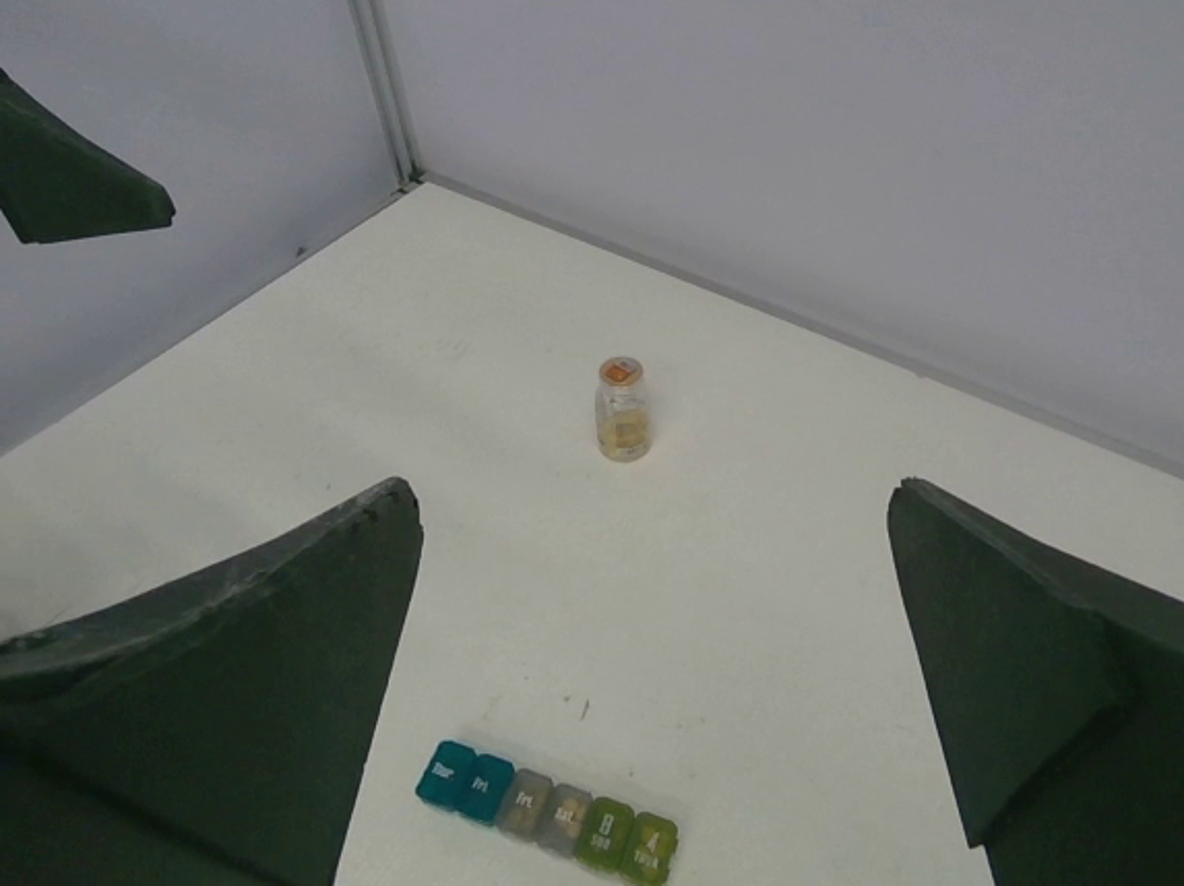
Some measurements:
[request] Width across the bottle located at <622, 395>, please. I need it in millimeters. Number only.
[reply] 46
